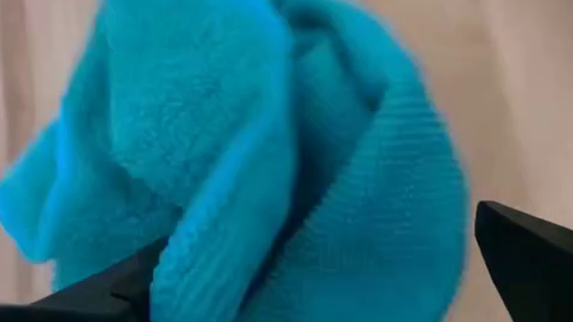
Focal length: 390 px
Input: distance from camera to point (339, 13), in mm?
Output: 95 mm
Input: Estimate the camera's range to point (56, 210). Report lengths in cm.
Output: 11.2 cm
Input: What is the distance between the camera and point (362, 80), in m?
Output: 0.086 m
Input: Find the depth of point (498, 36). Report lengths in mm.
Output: 149 mm
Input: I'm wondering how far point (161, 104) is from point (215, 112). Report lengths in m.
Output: 0.017 m
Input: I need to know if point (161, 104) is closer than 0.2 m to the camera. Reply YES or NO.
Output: YES
